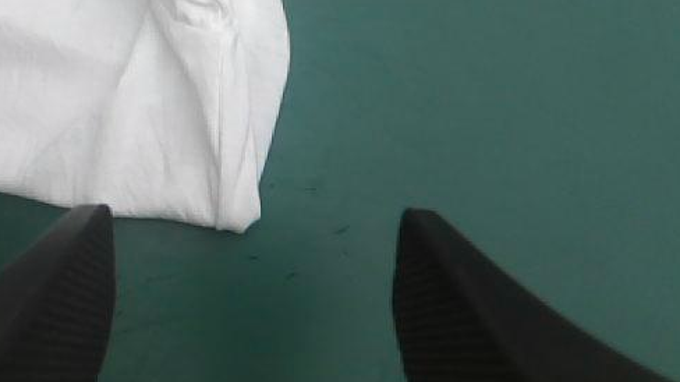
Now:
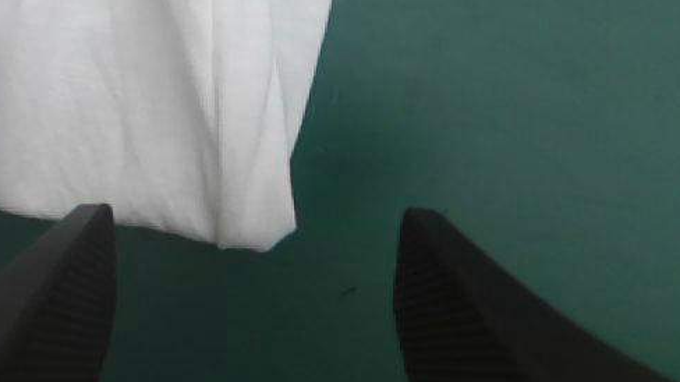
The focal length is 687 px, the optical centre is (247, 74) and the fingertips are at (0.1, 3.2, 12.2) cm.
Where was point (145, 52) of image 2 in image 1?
[179, 118]
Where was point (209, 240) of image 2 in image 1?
[211, 224]
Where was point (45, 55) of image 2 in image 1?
[123, 120]
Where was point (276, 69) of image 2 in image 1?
[251, 129]
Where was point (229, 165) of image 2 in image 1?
[225, 173]
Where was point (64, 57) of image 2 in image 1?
[134, 121]
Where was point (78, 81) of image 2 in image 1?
[140, 134]
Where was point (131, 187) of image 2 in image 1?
[168, 193]
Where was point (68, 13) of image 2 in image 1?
[138, 96]
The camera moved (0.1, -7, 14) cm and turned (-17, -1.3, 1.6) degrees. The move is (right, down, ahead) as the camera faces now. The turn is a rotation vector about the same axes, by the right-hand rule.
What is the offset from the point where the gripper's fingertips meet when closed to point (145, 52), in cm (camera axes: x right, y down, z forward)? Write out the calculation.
Match in image 1: (179, 118)
Lens distortion: small
Without the rotation = (179, 118) rotated by (17, 1.3, -1.6) degrees = (192, -87)
Parallax in y = -87 - 52 = -139 px
Pixels from centre = -87 - 74 = -161 px
Depth = (focal length × move down - pixels from centre × move ahead) / parallax = (687 × (-7) - (-161) × 14) / (-139) = (-4809 - (-2254)) / (-139) = -2555 / (-139) = 18.4 cm
Right of the camera = (x - centre x) × depth / focal length = (145 - 247) × 18.4 / 687 = -2.7 cm
Down from the camera = (y - centre y) × depth / focal length = (52 - 74) × 18.4 / 687 = -0.6 cm
From the fingertips = (right, down, depth) - fingertips = (-2.7, -0.6, 18.4) - (0.1, 3.2, 12.2) = (-2.8, -3.8, 6.2) cm
Between the fingers? no
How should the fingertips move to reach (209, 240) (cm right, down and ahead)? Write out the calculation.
Match in image 1: (211, 224)
Lens distortion: small
Without the rotation = (211, 224) rotated by (17, 1.3, -1.6) degrees = (229, 18)
Parallax in y = 18 - 240 = -222 px
Pixels from centre = 18 - 74 = -56 px
Depth = (focal length × move down - pixels from centre × move ahead) / parallax = (687 × (-7) - (-56) × 14) / (-222) = (-4809 - (-784)) / (-222) = -4025 / (-222) = 18.1 cm
Right of the camera = (x - centre x) × depth / focal length = (209 - 247) × 18.1 / 687 = -1.0 cm
Down from the camera = (y - centre y) × depth / focal length = (240 - 74) × 18.1 / 687 = 4.4 cm
From the fingertips = (right, down, depth) - fingertips = (-1.0, 4.4, 18.1) - (0.1, 3.2, 12.2) = (-1.1, 1.2, 5.9) cm
Between the fingers? no
